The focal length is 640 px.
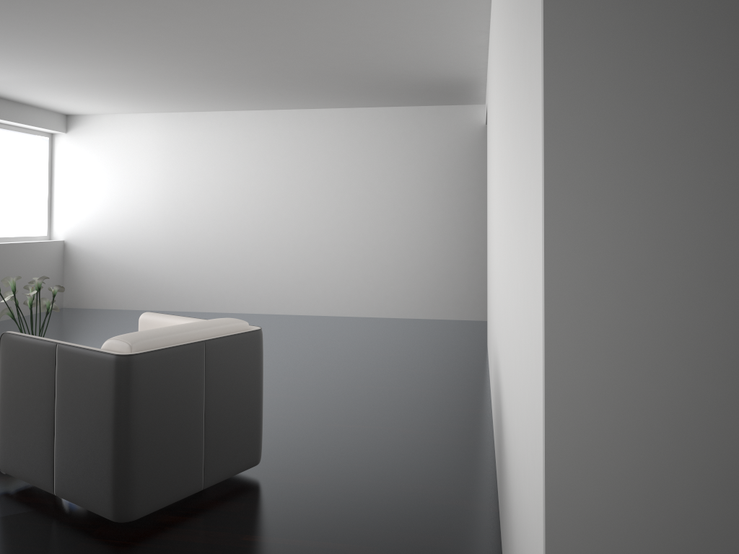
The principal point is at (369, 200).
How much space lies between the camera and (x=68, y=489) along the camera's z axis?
248 cm

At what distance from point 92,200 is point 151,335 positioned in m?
6.32

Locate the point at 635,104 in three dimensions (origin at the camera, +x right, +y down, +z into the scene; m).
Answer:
(0.34, -0.12, 0.81)

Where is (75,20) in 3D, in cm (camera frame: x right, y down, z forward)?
(-199, -122, 431)

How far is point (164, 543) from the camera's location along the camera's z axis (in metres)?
2.27

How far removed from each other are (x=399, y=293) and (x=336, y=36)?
368cm

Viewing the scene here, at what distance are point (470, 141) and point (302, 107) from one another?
6.64ft

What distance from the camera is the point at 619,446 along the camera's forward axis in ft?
2.62

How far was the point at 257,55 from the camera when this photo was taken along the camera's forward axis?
520 cm

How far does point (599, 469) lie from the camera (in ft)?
2.63

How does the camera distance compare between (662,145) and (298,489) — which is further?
(298,489)

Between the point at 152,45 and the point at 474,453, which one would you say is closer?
the point at 474,453

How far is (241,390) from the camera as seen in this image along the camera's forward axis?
9.11 feet

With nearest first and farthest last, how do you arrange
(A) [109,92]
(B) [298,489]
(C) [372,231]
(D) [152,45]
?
1. (B) [298,489]
2. (D) [152,45]
3. (A) [109,92]
4. (C) [372,231]

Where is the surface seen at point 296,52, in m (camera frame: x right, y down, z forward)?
(-0.59, -1.19, 5.10)

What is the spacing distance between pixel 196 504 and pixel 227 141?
227 inches

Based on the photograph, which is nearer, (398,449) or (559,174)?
(559,174)

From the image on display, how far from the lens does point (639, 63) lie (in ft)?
2.64

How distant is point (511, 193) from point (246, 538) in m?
1.64

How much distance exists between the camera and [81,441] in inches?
95.8

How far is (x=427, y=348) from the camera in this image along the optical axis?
5.71 m

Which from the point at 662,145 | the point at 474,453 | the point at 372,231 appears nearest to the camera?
the point at 662,145

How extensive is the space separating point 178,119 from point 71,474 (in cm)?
606
